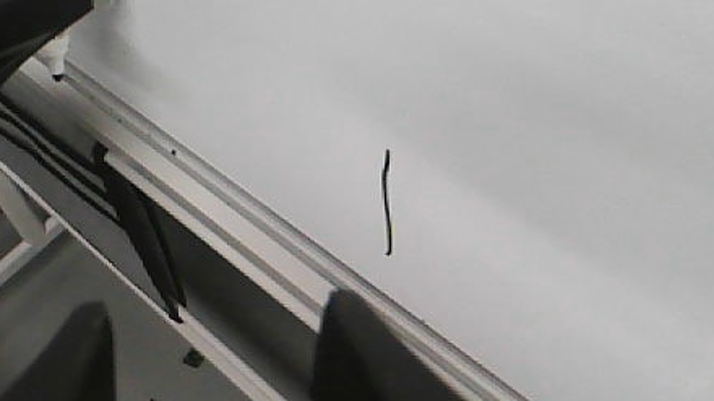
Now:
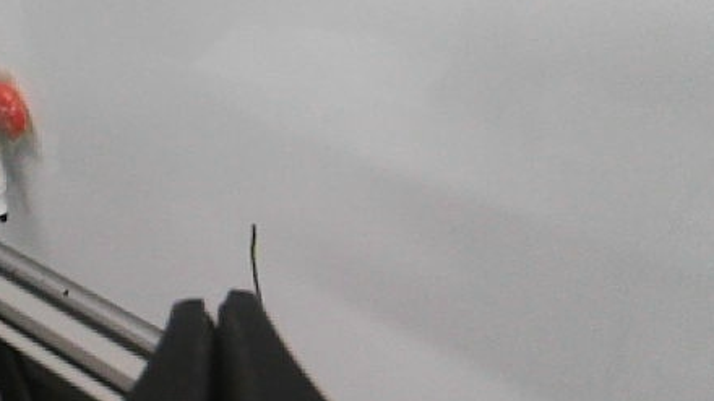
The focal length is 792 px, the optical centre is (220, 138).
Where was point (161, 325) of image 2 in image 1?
[274, 209]
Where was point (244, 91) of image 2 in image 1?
[392, 2]
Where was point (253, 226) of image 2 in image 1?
[390, 151]
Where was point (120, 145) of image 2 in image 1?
[230, 28]
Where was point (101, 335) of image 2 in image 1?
[212, 192]
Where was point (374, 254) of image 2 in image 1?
[548, 223]
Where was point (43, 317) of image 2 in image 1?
[152, 164]
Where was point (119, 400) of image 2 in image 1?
[230, 250]
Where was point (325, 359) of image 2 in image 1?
[463, 297]
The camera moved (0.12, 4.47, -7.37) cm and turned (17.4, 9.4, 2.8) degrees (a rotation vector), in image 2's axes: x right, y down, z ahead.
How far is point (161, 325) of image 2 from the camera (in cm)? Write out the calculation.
Same point in image 1: (274, 209)
Lens distortion: small
With the camera's turn undone = (274, 209) rotated by (-17.4, -9.4, -2.8) degrees = (152, 468)
Disparity in y = 468 - 325 = 143 px
Pixels from centre = 468 - 138 = 330 px
Depth = (focal length * move down - pixels from centre * move ahead) / disparity = (792 * 4.47 - 330 * (-7.37)) / 143 = (3540.24 - (-2432.1)) / 143 = 5972.34 / 143 = 41.8 cm
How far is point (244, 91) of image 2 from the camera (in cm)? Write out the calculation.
Same point in image 1: (392, 2)
Lens distortion: small
With the camera's turn undone = (392, 2) rotated by (-17.4, -9.4, -2.8) degrees = (257, 240)
Disparity in y = 240 - 91 = 149 px
Pixels from centre = 240 - 138 = 102 px
Depth = (focal length * move down - pixels from centre * move ahead) / disparity = (792 * 4.47 - 102 * (-7.37)) / 149 = (3540.24 - (-751.74)) / 149 = 4291.98 / 149 = 28.8 cm
